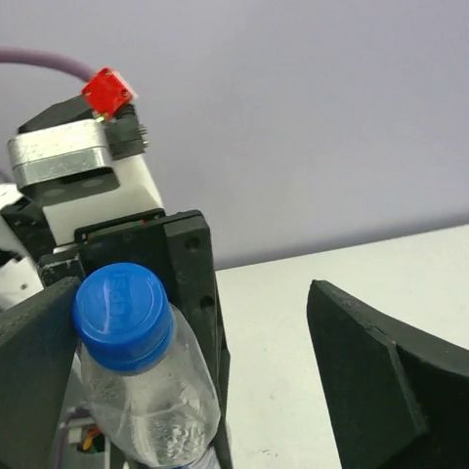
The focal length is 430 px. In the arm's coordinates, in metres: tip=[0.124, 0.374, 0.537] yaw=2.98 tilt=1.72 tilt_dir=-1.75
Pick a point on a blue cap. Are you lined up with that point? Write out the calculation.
Blue cap: pixel (124, 322)
Going straight down, the gripper lands at: (212, 385)
Gap right in the picture ≈ -0.021 m
Gap up in the picture ≈ -0.021 m (measured in the arm's xy plane; from this camera angle, the point appears above the landing spot)
Picture right, in the arm's axes = (cos(yaw), sin(yaw)) = (cos(2.98), sin(2.98)) = (-0.987, 0.161)
Picture up, in the arm's axes = (-sin(yaw), cos(yaw)) = (-0.161, -0.987)
Move = gap right × picture right + gap up × picture up = -0.021 × (-0.987, 0.161) + (-0.021) × (-0.161, -0.987) = (0.024, 0.017) m
Goal = tip + move = (0.124, 0.374) + (0.024, 0.017) = (0.148, 0.391) m
Distance to move = √(0.024² + 0.017²) = 0.029 m
Lined up (within 0.02 m)? 0.029 ≥ 0.02, so no
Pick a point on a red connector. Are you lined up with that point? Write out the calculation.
Red connector: pixel (106, 92)
Going straight down, the gripper lands at: (212, 385)
Gap right in the picture ≈ -0.038 m
Gap up in the picture ≈ 0.089 m
Picture right, in the arm's axes = (cos(yaw), sin(yaw)) = (cos(2.98), sin(2.98)) = (-0.987, 0.161)
Picture up, in the arm's axes = (-sin(yaw), cos(yaw)) = (-0.161, -0.987)
Move = gap right × picture right + gap up × picture up = -0.038 × (-0.987, 0.161) + 0.089 × (-0.161, -0.987) = (0.023, -0.094) m
Goal = tip + move = (0.124, 0.374) + (0.023, -0.094) = (0.147, 0.280) m
Distance to move = √(0.023² + (-0.094)²) = 0.097 m
Lined up (within 0.02 m)? 0.097 ≥ 0.02, so no
